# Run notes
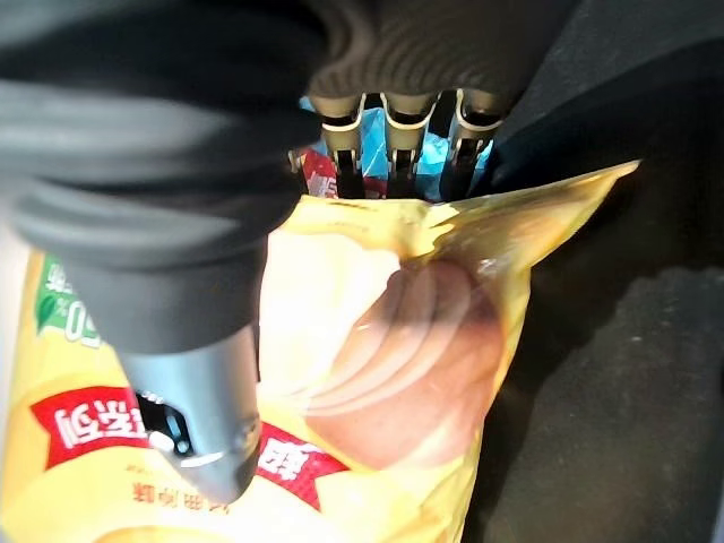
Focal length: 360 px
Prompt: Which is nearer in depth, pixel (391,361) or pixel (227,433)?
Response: pixel (227,433)

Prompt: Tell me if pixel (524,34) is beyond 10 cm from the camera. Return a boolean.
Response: False

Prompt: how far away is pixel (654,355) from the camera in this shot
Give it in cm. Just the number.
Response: 8.2

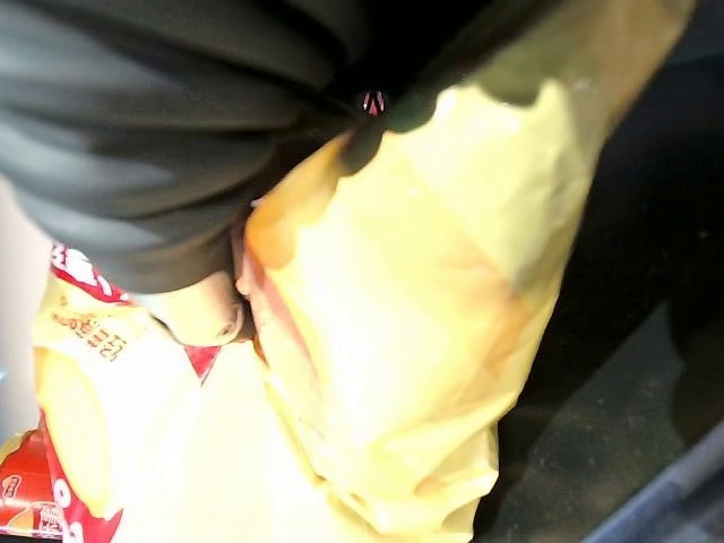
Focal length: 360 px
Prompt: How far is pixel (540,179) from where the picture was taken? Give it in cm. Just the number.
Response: 6.7

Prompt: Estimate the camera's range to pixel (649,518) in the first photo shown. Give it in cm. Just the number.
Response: 7.7

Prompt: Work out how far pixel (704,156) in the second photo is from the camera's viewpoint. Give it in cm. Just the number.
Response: 8.6

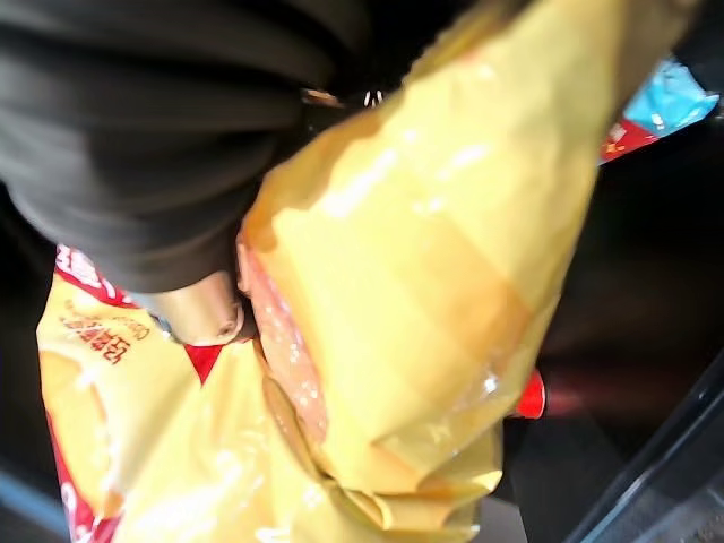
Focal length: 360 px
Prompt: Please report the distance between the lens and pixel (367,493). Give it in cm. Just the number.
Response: 8.2

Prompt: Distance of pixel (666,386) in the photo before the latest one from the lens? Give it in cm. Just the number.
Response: 8.8

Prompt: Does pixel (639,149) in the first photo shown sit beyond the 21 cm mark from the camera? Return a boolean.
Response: False

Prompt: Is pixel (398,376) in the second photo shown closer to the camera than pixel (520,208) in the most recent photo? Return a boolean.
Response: False

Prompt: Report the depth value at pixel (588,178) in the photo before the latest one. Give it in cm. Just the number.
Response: 7.2

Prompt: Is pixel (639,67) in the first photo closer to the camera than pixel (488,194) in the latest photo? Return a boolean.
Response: False

